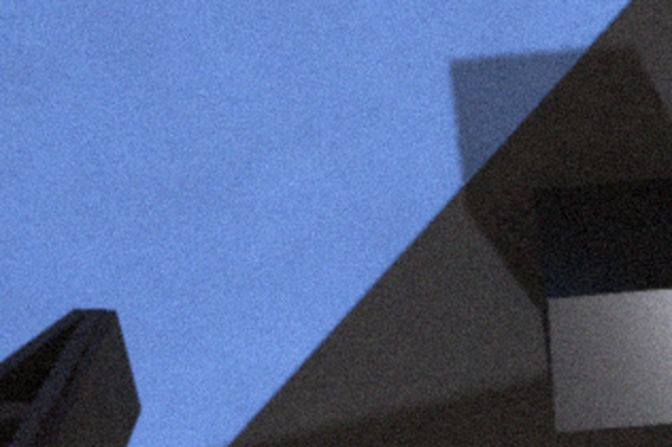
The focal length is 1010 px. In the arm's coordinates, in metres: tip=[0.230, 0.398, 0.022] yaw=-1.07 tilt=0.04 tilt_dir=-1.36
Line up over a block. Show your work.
Block: pixel (636, 303)
Going straight down, the gripper lands at: (472, 140)
Error right in the image ~ 0.021 m
Error up in the image ~ -0.009 m
Image right, in the arm's axes = (cos(yaw), sin(yaw)) = (cos(-1.07), sin(-1.07)) = (0.480, -0.877)
Image up, in the arm's axes = (-sin(yaw), cos(yaw)) = (0.877, 0.480)
Move = error right * image right + error up * image up = 0.021 * (0.480, -0.877) + (-0.009) * (0.877, 0.480) = (0.002, -0.023) m
Goal = tip + move = (0.230, 0.398) + (0.002, -0.023) = (0.232, 0.375) m
Distance to move = sqrt(0.002**2 + (-0.023)**2) = 0.023 m
Lined up to begin with (within 0.02 m)? 0.023 >= 0.02, so no
